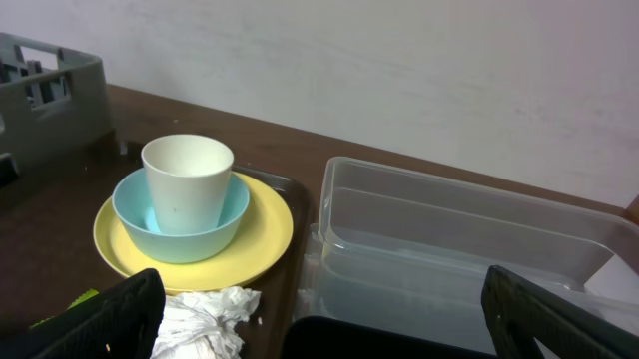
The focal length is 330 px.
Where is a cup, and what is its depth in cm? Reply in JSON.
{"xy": [187, 160], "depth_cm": 30.5}
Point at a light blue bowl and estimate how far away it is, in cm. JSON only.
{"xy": [170, 248], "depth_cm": 27.5}
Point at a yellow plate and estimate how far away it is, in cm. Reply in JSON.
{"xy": [232, 268], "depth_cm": 29.0}
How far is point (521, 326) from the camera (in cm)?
7.3
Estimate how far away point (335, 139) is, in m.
0.609
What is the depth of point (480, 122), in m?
0.566
